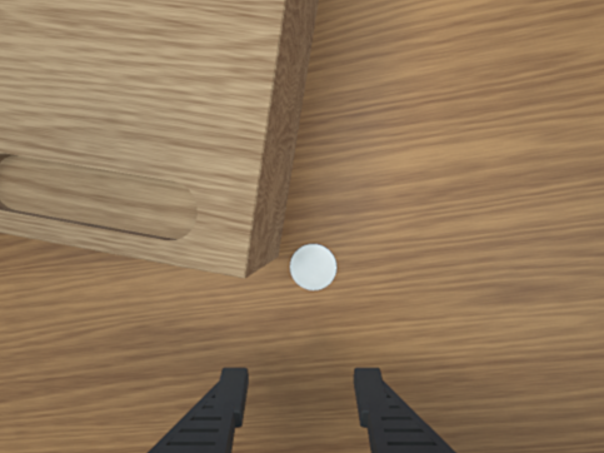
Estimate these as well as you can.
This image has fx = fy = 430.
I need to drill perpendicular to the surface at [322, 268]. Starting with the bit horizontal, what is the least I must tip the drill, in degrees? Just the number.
90
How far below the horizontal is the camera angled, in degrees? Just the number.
82
